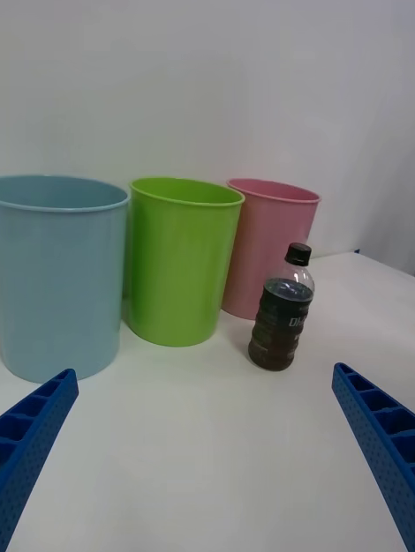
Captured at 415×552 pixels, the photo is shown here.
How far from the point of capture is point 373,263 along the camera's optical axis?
976 mm

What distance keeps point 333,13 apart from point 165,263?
58.6 cm

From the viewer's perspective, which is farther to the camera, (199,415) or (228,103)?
(228,103)

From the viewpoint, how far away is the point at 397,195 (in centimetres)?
110.3

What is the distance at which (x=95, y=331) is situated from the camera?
393mm

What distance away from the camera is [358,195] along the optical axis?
37.88 inches

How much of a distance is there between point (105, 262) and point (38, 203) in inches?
6.18

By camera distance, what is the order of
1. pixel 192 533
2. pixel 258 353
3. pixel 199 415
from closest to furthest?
pixel 192 533
pixel 199 415
pixel 258 353

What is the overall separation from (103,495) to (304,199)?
52.3 cm

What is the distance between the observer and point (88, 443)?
0.326 metres

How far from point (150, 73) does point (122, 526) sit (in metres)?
0.536

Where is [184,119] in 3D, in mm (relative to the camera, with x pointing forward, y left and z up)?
(555, 36, 251)

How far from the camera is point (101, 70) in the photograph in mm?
457

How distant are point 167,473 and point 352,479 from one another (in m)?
0.185

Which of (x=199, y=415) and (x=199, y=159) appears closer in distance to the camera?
(x=199, y=415)

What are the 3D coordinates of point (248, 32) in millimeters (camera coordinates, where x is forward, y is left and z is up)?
(554, -66, 392)

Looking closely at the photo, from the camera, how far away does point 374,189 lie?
0.999 m

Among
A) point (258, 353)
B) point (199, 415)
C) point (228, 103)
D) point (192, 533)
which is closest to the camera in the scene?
point (192, 533)

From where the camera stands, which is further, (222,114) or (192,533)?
(222,114)

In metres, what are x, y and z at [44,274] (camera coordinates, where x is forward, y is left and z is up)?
(0.340, 0.160, 0.001)

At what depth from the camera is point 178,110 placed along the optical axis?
54.4 cm

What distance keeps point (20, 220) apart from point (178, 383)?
25.2cm

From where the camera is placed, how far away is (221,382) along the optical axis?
1.444 feet
